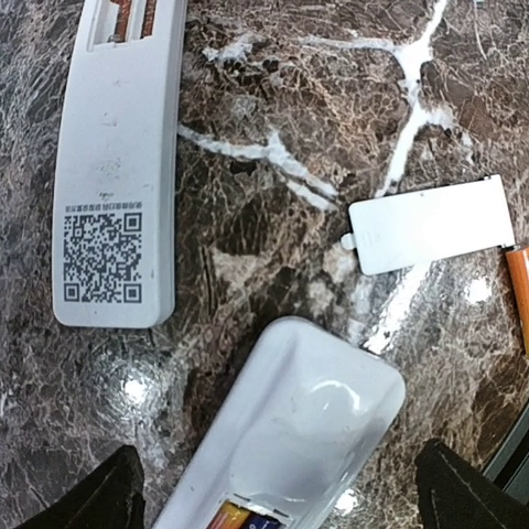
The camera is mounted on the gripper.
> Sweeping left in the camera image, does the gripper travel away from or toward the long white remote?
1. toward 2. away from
1
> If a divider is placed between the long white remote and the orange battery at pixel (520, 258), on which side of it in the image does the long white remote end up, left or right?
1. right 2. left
2
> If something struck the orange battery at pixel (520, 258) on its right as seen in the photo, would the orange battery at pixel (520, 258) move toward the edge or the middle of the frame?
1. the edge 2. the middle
2
